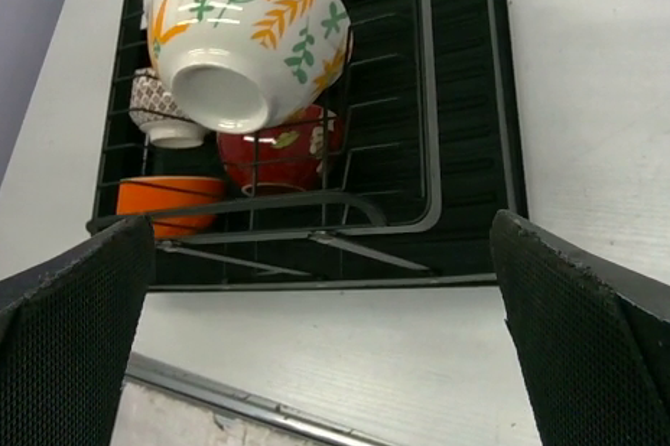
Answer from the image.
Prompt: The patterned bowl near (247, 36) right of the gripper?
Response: nope

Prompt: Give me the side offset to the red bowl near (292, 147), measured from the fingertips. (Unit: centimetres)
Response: 2.8 cm to the left

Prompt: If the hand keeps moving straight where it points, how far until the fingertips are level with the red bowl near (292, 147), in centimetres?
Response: approximately 21.2 cm

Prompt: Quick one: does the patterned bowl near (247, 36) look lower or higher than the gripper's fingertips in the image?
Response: higher

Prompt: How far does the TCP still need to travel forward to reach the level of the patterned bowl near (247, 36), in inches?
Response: approximately 5.0 in

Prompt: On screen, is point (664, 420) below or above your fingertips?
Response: below

